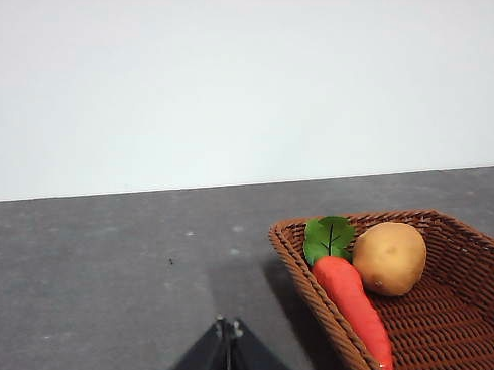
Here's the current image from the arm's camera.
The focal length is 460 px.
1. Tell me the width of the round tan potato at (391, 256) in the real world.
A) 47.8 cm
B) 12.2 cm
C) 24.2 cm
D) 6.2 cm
D
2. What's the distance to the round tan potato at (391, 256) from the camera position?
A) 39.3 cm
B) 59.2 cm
A
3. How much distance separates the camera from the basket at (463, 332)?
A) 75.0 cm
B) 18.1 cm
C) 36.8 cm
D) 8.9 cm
C
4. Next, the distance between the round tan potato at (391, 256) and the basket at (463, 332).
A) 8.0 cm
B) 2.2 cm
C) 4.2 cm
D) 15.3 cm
A
